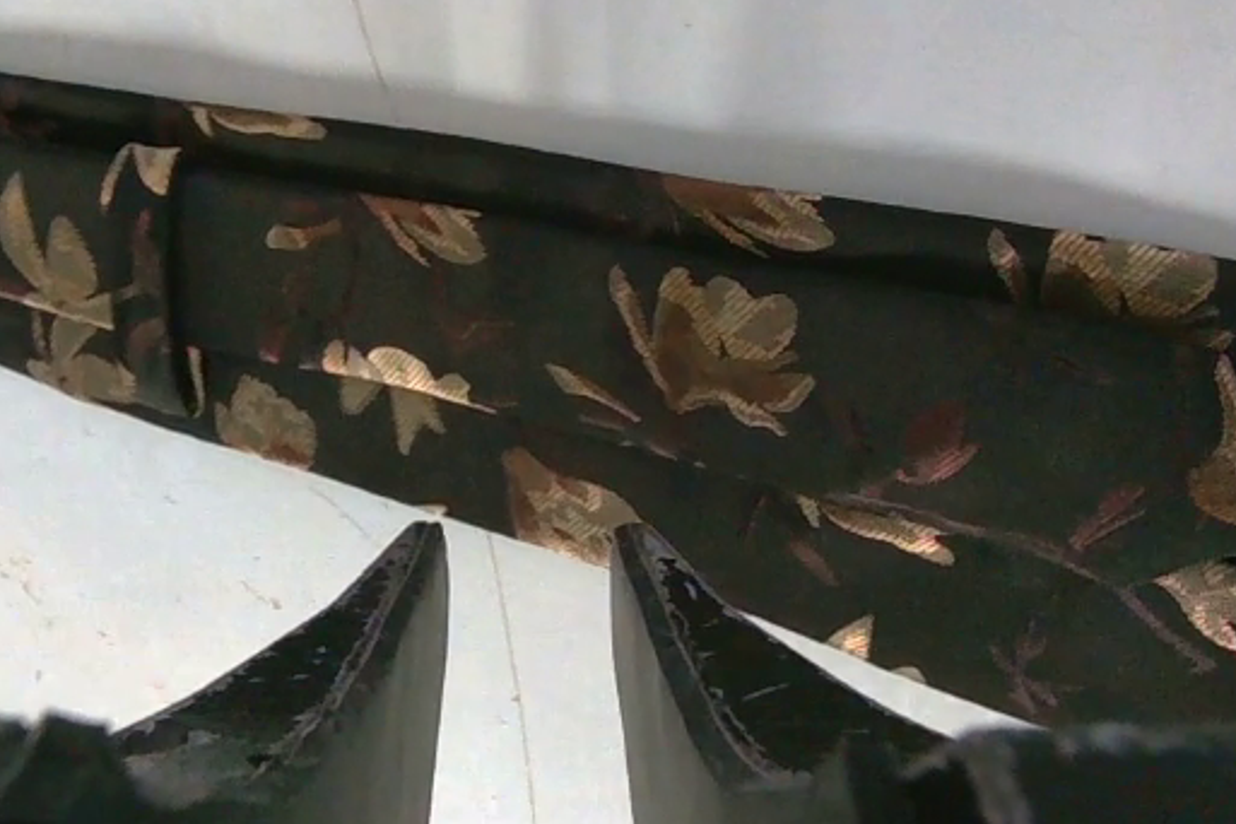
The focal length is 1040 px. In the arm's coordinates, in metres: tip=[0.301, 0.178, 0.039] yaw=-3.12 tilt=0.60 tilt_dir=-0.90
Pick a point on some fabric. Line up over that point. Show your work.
Fabric: pixel (964, 430)
Where the gripper would land: (590, 464)
Gap right in the image ~ 0.055 m
Gap up in the image ~ 0.018 m
Image right, in the arm's axes = (cos(yaw), sin(yaw)) = (cos(-3.12), sin(-3.12)) = (-1.000, -0.022)
Image up, in the arm's axes = (-sin(yaw), cos(yaw)) = (0.022, -1.000)
Move = gap right * image right + gap up * image up = 0.055 * (-1.000, -0.022) + 0.018 * (0.022, -1.000) = (-0.055, -0.019) m
New position = tip + move = (0.301, 0.178) + (-0.055, -0.019) = (0.246, 0.159) m
Distance to move = sqrt((-0.055)**2 + (-0.019)**2) = 0.058 m
Lined up before the move (within 0.02 m)? 0.058 >= 0.02, so no
